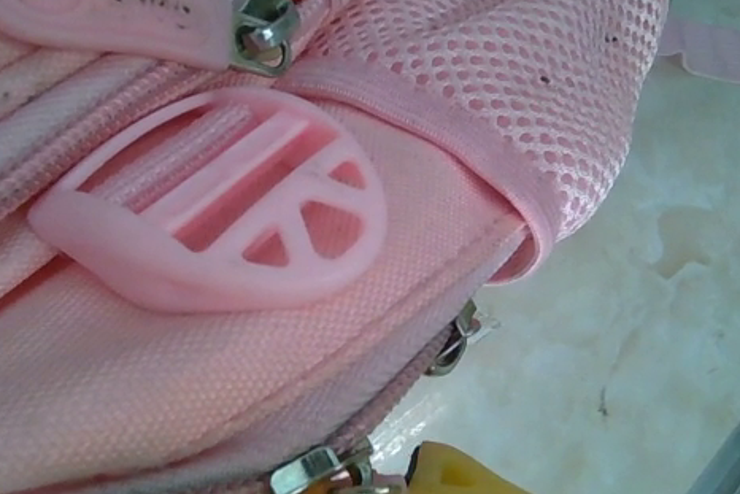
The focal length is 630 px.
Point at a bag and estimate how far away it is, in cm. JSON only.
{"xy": [70, 412], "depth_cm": 5.7}
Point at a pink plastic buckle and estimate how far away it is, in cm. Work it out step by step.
Pixel: (296, 243)
Endpoints: (28, 213), (382, 189)
Apparent size = sqrt((382 - 28)^2 + (213 - 189)^2) = 355 px
Actual size: about 4.0 cm
Distance from the camera = focal length * actual size / apparent size = 630 * 4.0 / 355 = 7.1 cm
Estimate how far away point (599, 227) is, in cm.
23.0
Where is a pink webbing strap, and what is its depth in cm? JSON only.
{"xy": [715, 53], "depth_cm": 27.9}
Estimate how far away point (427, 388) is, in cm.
18.8
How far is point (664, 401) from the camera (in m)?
0.231
